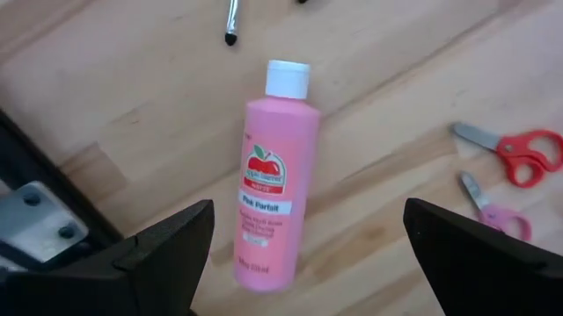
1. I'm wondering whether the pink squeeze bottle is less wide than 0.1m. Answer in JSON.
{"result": true}
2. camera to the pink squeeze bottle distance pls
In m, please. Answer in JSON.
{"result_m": 0.18}
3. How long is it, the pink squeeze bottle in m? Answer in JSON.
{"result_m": 0.16}
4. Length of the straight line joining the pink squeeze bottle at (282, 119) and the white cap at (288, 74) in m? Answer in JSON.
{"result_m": 0.03}
